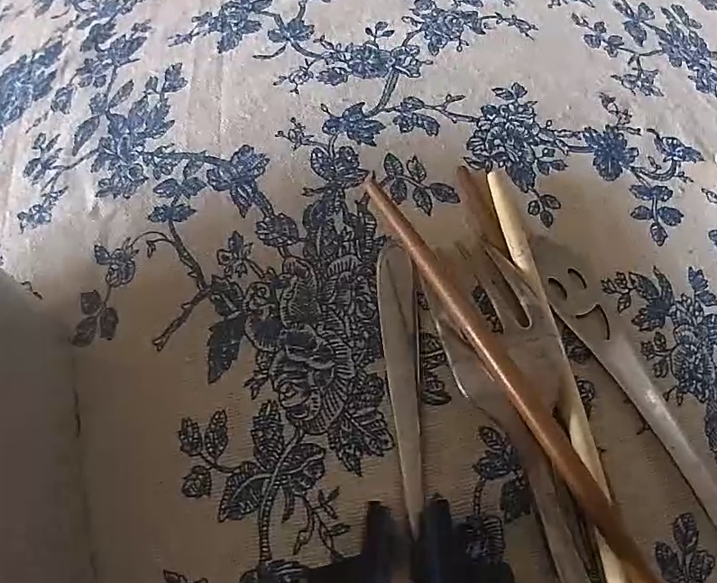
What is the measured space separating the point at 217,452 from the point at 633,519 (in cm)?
10.7

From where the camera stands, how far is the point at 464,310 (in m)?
0.125

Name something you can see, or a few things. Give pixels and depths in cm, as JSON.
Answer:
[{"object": "smiley handle", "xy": [671, 439], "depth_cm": 12.3}, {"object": "cream chopstick", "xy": [580, 428], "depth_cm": 11.9}, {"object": "metal fork", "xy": [522, 348], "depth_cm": 12.3}, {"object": "metal spoon", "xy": [405, 393], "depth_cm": 13.7}]

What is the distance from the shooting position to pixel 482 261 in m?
0.150

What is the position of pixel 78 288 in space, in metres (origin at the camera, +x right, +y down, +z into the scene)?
(-0.090, -0.004, 0.163)

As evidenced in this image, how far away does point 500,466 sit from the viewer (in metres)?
0.126

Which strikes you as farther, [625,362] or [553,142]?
[553,142]

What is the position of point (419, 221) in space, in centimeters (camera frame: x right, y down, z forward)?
(1.8, -2.1, 16.1)

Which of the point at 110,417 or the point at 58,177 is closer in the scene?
the point at 110,417

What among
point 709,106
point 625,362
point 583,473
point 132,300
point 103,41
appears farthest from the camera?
point 103,41

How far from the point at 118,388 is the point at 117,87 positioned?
13.6 cm

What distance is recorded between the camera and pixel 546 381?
0.392ft

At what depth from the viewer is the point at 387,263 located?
0.155 meters

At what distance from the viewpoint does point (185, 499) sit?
0.424 feet

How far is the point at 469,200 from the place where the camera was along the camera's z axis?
0.531 ft

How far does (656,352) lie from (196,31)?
0.220 m

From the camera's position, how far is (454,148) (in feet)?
0.567

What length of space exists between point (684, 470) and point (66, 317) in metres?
0.185
